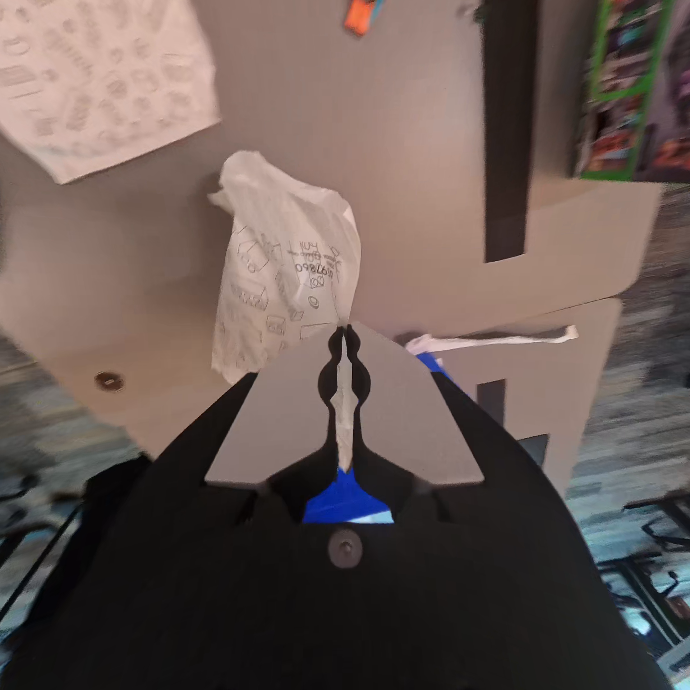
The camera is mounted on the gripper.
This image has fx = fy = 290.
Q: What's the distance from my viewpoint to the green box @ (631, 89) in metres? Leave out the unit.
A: 0.218
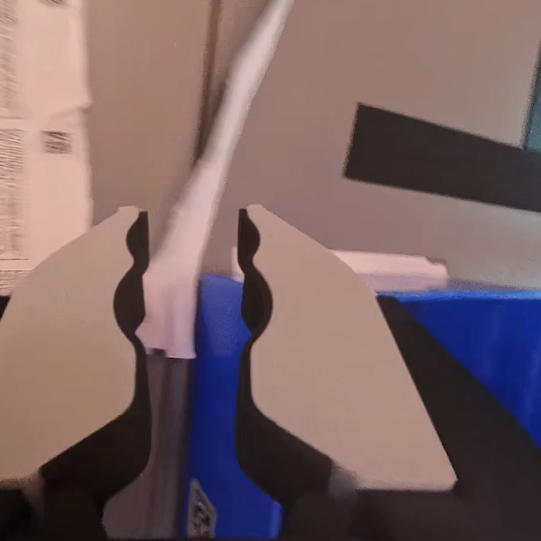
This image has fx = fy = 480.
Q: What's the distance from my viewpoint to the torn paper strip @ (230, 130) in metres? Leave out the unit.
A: 0.258
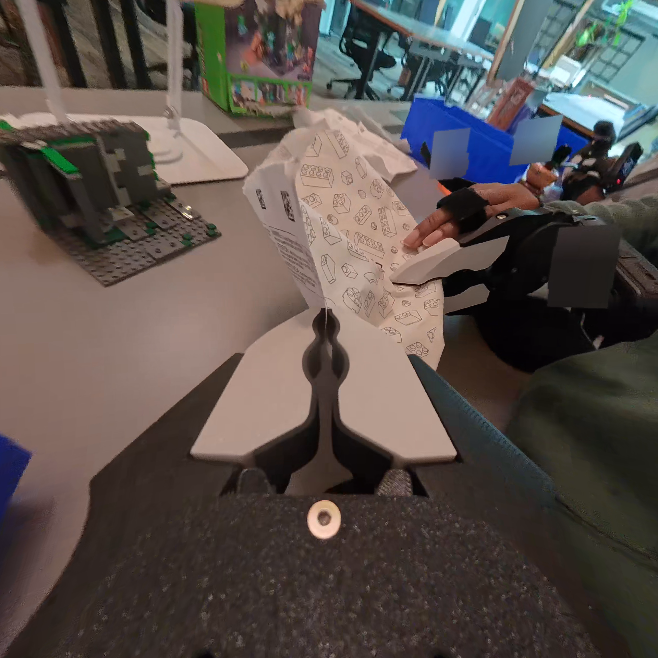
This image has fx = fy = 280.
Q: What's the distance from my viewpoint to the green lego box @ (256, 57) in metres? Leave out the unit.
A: 0.471
